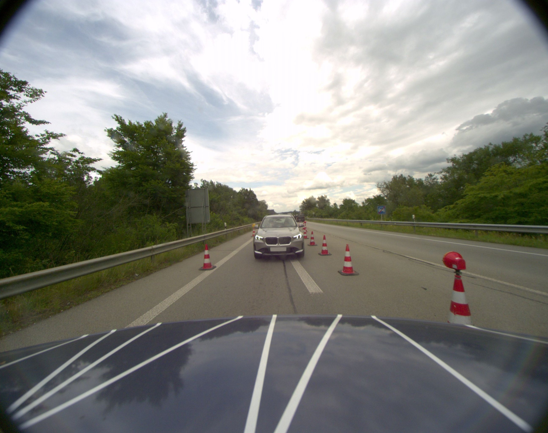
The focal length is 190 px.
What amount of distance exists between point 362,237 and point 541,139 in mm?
14920

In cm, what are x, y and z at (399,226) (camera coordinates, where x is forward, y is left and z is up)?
(1749, -1133, -75)

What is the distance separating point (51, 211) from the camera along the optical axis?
519cm

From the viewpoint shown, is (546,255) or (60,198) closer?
(60,198)

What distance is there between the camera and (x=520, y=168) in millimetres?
12872

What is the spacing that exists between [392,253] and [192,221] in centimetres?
1210

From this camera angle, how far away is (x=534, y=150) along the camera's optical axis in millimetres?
14055

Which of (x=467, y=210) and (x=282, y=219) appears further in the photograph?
(x=467, y=210)

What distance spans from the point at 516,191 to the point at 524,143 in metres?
6.45

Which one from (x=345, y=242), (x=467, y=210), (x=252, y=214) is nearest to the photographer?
(x=345, y=242)

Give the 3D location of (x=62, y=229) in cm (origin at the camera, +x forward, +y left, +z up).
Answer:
(625, 691, -34)

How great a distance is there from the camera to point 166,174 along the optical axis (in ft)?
40.0

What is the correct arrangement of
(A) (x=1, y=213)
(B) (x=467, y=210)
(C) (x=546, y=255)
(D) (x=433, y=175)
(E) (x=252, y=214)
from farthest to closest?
(D) (x=433, y=175) > (E) (x=252, y=214) > (B) (x=467, y=210) > (C) (x=546, y=255) > (A) (x=1, y=213)

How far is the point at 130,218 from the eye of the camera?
13.1 meters

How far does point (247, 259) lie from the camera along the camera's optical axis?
7664 millimetres

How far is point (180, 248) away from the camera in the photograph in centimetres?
780

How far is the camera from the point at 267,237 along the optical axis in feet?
21.0

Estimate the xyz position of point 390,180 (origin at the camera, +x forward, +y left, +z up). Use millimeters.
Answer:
(42985, -25786, 8410)

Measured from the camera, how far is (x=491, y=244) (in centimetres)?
854

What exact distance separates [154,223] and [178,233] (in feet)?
7.55

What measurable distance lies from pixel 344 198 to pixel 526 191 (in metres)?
54.3

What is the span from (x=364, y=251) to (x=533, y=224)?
10798 millimetres

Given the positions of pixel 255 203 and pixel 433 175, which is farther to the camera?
pixel 433 175
